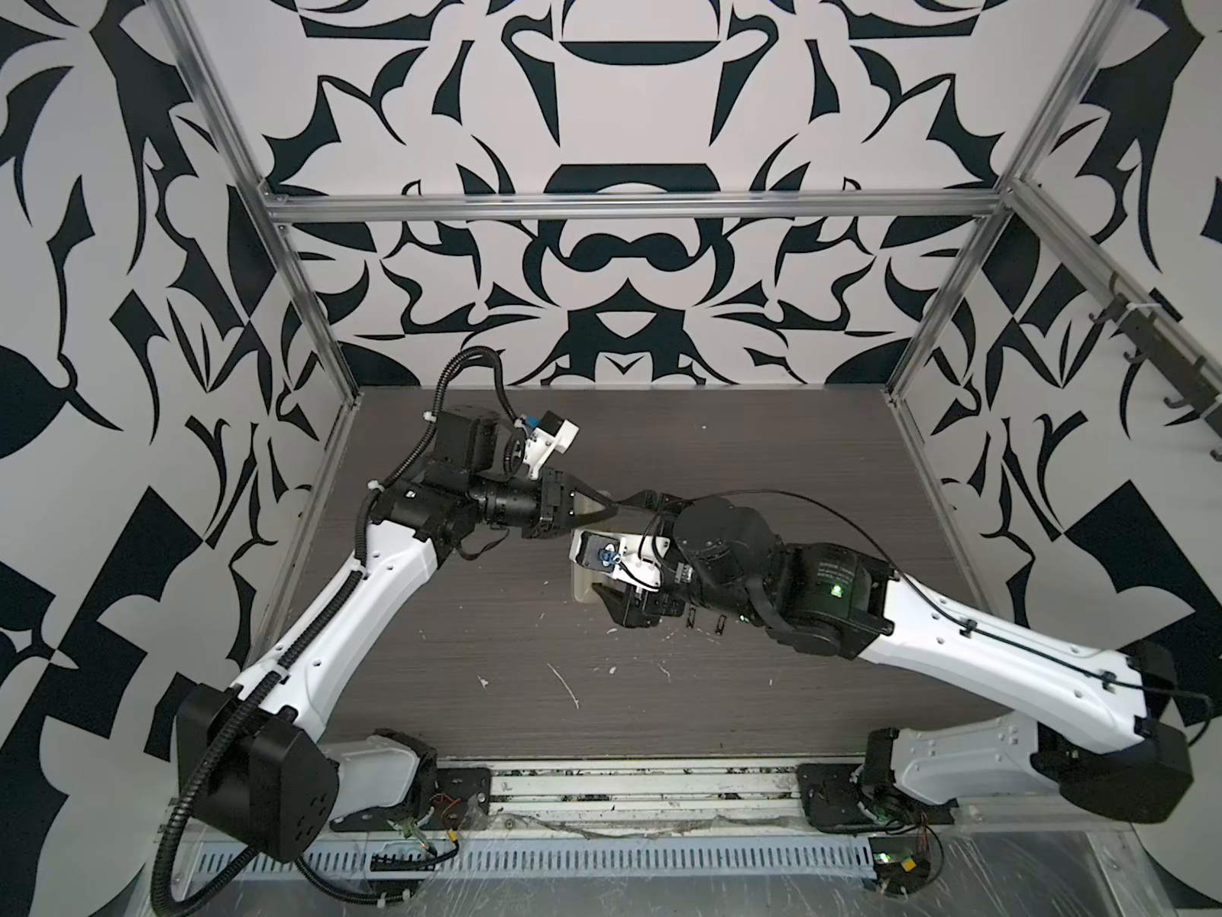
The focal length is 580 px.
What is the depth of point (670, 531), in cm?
47.3
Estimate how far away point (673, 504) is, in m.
0.600
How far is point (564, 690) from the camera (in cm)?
84.5
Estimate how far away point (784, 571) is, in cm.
48.7
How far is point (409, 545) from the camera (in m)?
0.518
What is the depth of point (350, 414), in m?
1.241
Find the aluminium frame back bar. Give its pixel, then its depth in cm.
(287, 208), 94.2 cm
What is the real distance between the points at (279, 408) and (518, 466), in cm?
60.1
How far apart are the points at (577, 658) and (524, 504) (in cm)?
35.0
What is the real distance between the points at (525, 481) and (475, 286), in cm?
57.5
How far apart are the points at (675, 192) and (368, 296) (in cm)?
59.8
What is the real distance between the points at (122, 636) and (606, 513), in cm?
58.9
